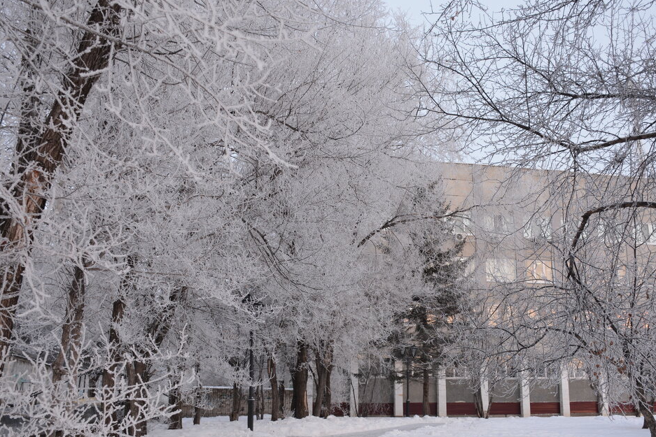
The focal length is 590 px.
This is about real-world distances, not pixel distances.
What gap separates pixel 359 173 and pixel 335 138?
13.9 feet

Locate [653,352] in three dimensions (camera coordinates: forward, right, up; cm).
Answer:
(638, 367, -152)

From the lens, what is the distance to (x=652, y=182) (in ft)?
16.2

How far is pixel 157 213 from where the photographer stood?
579cm

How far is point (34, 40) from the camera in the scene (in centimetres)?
450

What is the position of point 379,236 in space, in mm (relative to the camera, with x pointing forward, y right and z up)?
(24917, 2192, -780)

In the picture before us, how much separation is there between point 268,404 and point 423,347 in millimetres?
10016

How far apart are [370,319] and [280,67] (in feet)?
48.9

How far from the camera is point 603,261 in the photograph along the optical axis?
6.46 meters

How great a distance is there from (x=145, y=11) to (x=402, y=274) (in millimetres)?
22398

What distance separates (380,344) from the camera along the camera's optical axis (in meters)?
25.2

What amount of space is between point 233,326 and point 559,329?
1253 centimetres

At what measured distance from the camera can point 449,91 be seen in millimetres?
5377

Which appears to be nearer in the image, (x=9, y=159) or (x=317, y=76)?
(x=9, y=159)

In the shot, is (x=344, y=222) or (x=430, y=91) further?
(x=344, y=222)

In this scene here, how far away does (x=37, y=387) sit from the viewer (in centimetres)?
408

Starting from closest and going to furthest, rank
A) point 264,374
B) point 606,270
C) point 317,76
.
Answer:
1. point 606,270
2. point 317,76
3. point 264,374

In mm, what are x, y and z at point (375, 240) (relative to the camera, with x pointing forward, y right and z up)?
(25840, 2118, -994)

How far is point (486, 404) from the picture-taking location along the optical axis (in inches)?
1193

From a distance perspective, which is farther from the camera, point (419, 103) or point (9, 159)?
point (419, 103)

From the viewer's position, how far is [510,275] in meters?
19.0

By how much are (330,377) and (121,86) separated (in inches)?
972

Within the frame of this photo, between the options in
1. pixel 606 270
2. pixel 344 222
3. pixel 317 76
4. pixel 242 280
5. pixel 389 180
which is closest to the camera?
pixel 606 270
